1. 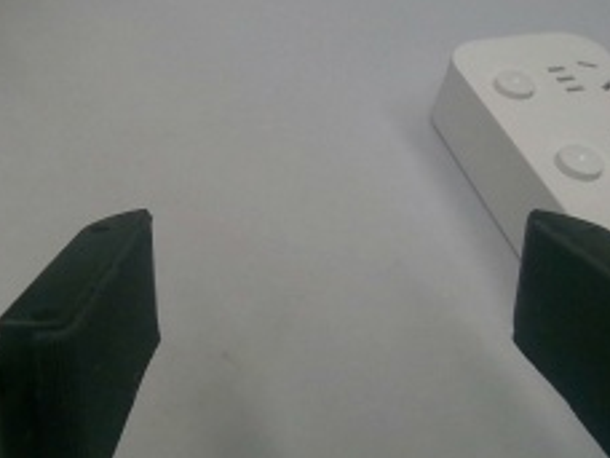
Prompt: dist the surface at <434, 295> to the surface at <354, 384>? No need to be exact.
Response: Close to 42 millimeters.

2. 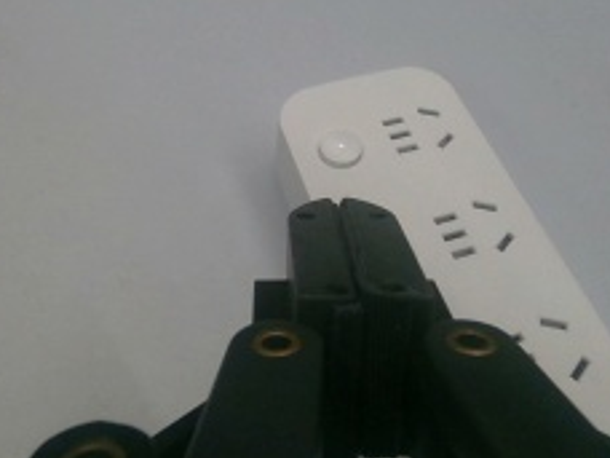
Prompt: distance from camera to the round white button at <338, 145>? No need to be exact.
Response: Somewhere near 195 millimeters.

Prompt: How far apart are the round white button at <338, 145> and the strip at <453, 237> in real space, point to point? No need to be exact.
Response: About 47 millimeters apart.

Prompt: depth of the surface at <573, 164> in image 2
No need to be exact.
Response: 239 millimeters from the camera.

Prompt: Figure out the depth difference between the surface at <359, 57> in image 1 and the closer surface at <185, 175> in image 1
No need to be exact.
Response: Around 58 millimeters deeper.

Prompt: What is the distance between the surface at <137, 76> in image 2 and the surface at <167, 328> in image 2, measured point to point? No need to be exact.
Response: Just about 119 millimeters.

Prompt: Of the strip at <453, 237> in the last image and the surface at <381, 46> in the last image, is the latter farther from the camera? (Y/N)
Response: Y

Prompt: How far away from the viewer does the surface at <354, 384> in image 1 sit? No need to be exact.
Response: Approximately 170 millimeters.

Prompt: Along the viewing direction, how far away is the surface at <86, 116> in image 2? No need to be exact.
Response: About 238 millimeters.

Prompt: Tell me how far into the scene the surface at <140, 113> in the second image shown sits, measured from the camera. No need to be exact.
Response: Estimated at 240 millimeters.

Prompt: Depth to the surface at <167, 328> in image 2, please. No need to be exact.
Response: Roughly 194 millimeters from the viewpoint.

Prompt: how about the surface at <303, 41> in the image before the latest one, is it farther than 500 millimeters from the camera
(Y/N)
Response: N

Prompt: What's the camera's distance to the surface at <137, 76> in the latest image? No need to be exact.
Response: 251 millimeters, roughly.

